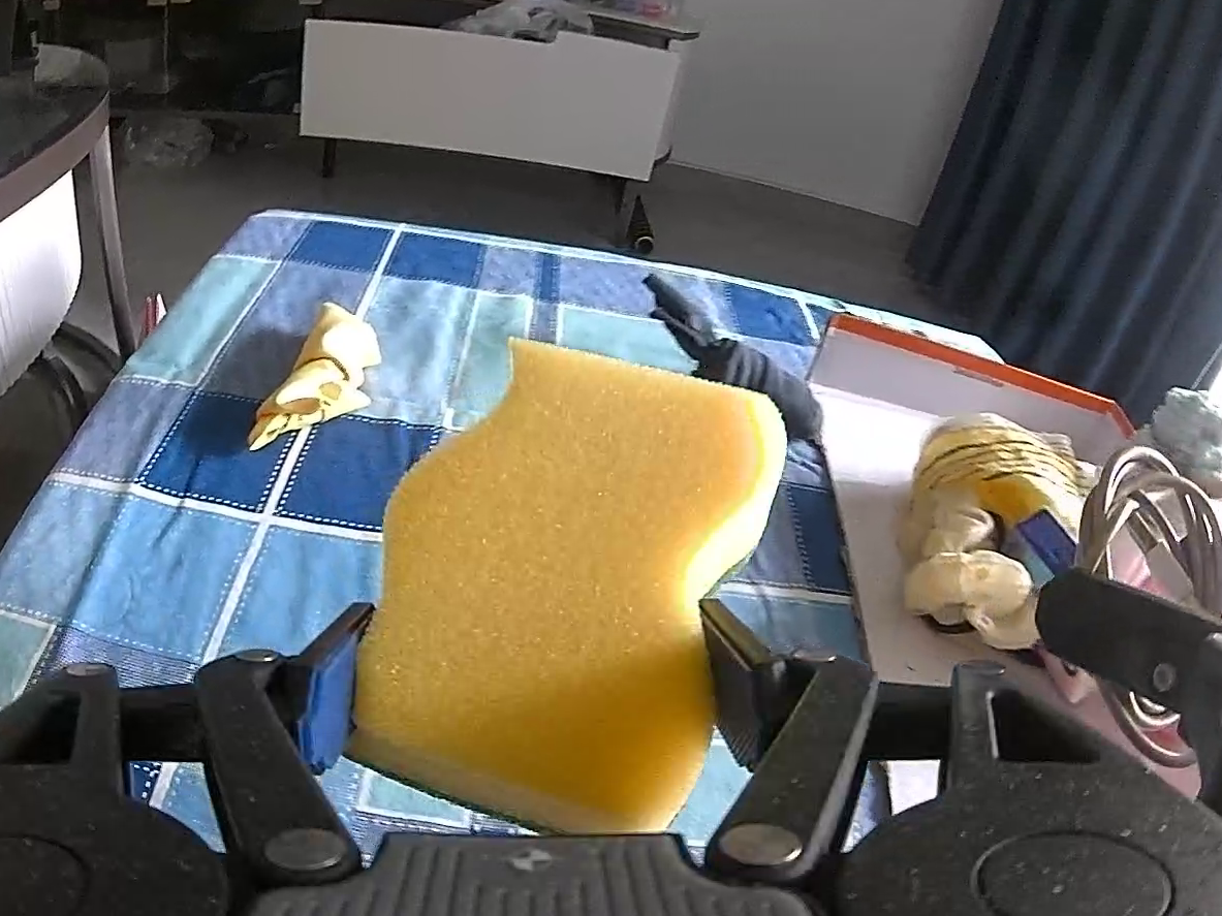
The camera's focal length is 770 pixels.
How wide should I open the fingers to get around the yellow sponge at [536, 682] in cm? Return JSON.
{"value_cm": 5.8}
